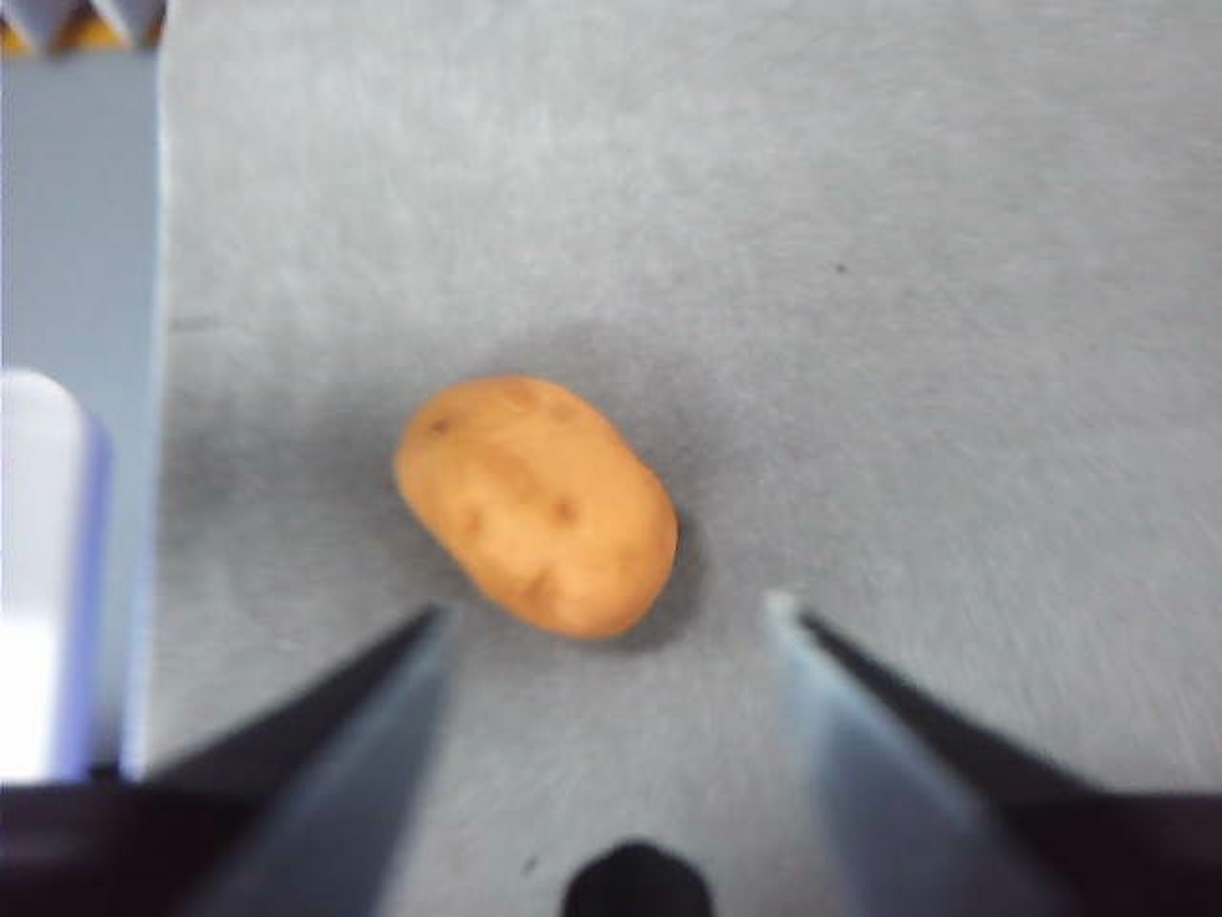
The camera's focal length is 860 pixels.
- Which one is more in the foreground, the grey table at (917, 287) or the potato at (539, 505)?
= potato
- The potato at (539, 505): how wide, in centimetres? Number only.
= 6
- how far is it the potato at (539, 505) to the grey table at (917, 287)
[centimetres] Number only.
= 18
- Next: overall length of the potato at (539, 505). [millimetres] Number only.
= 87
